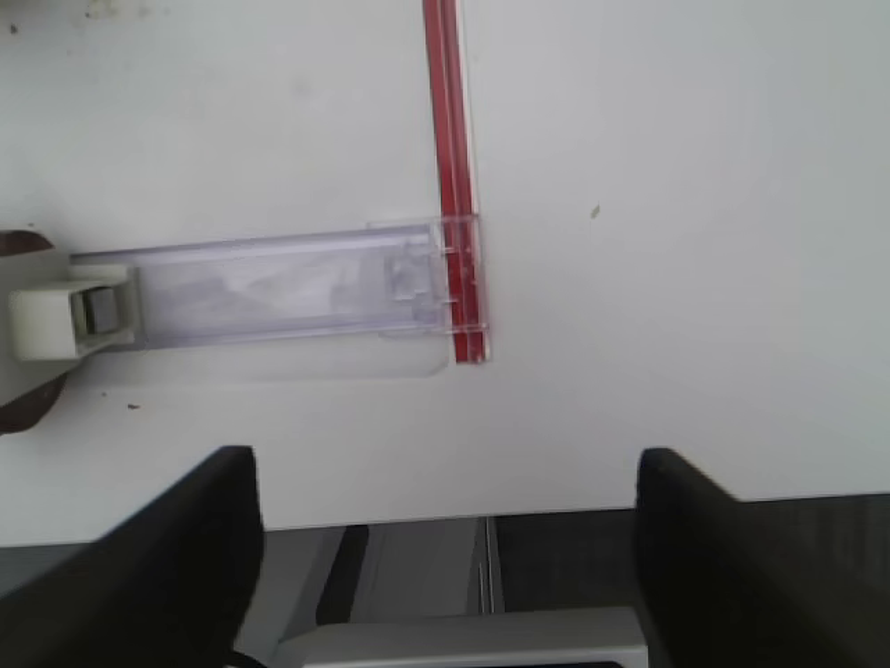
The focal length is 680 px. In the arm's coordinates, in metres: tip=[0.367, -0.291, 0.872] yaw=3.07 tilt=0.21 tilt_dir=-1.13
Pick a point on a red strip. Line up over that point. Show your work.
Red strip: pixel (465, 284)
Where the gripper would land: (480, 347)
Error right in the picture ≈ -0.006 m
Error up in the picture ≈ 0.022 m
Picture right, in the arm's axes = (cos(yaw), sin(yaw)) = (cos(3.07), sin(3.07)) = (-0.997, 0.072)
Picture up, in the arm's axes = (-sin(yaw), cos(yaw)) = (-0.072, -0.997)
Move = error right · picture right + error up · picture up = -0.006 · (-0.997, 0.072) + 0.022 · (-0.072, -0.997) = (0.004, -0.022) m
Target = tip + move = (0.367, -0.291) + (0.004, -0.022) = (0.371, -0.313) m
Length of the move = √(0.004² + (-0.022)²) = 0.022 m
Lined up before moving (within 0.02 m)? 0.022 ≥ 0.02, so no
